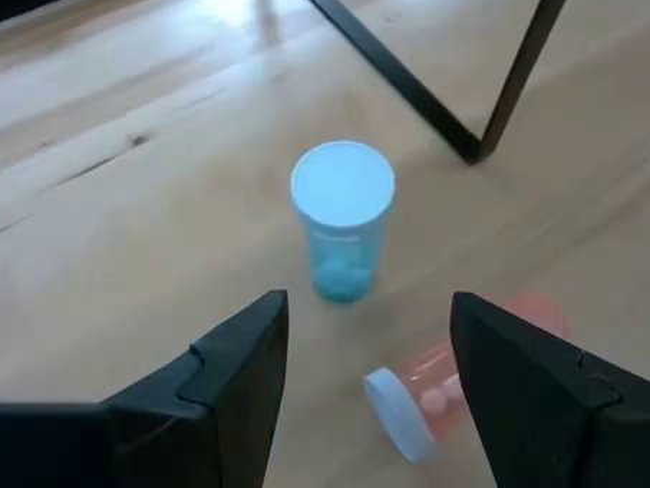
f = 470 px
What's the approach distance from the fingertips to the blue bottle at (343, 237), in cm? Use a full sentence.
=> The blue bottle at (343, 237) lies ahead of the gripper tips, along the gripper axis, by 1.4 cm.
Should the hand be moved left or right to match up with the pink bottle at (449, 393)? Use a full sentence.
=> To center on the pink bottle at (449, 393), the arm must translate right.
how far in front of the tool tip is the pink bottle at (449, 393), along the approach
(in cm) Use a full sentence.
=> The pink bottle at (449, 393) lies ahead of the gripper tips, along the gripper axis, by 2.8 cm.
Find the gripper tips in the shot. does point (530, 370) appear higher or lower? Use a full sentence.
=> Point (530, 370) is lower in the shot.
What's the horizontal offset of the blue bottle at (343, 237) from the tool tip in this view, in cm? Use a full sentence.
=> The left/right gap between the gripper fingers and the blue bottle at (343, 237) measures 0.8 cm to the left.
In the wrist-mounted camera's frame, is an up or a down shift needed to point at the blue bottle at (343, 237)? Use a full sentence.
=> Judging by the wrist camera, the tool tip reaches alignment with the blue bottle at (343, 237) by moving up.
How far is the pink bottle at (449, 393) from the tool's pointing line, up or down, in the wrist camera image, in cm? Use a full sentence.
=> The tool-frame vertical offset from the gripper line to the pink bottle at (449, 393) comes out to 4.6 cm down.
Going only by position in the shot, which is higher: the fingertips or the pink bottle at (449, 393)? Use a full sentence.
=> In the shot, the fingertips appear higher than the pink bottle at (449, 393).
